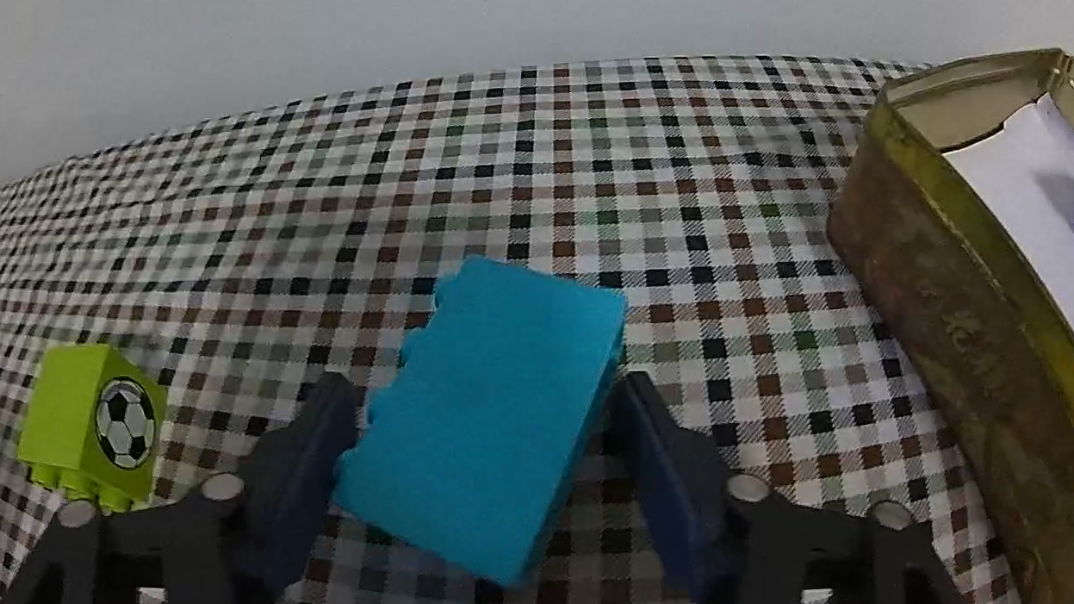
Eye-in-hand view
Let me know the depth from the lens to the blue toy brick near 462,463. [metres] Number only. 0.100
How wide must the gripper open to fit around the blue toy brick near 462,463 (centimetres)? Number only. 4.3
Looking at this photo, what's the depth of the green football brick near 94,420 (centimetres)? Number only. 12.2
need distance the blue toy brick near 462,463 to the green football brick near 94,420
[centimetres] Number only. 11.3
